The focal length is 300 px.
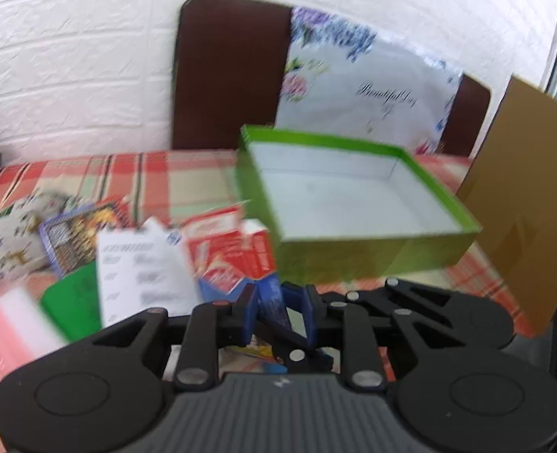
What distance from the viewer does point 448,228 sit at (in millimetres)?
352

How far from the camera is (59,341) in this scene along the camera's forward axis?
0.17 meters

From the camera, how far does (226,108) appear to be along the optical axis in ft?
1.36

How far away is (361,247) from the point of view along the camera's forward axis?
0.25 meters

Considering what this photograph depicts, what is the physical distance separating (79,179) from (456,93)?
775 mm

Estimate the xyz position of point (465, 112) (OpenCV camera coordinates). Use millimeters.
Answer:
(491, -297, 620)

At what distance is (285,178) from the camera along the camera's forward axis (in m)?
0.40

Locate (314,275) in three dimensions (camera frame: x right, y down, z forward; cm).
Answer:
(3.3, 4.4, 26.4)

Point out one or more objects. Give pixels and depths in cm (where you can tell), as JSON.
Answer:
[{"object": "brown chair", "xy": [228, 77], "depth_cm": 38.4}, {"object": "blue patterned pack", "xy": [77, 239], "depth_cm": 21.4}, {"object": "small blue packet", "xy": [273, 304]}, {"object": "worktop", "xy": [89, 173], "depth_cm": 33.2}, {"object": "soft spotted pouch", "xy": [10, 239]}, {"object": "green card", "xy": [74, 304], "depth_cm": 18.2}]

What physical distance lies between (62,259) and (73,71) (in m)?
0.28

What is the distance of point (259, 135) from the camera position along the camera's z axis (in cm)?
36.7

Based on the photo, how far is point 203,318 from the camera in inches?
3.51

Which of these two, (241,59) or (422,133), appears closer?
(241,59)

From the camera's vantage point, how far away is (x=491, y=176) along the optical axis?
0.36 metres

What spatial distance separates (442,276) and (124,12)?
53.7cm

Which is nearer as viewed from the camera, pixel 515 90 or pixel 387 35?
pixel 515 90

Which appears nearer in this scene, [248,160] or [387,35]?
[248,160]

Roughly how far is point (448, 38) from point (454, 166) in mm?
318
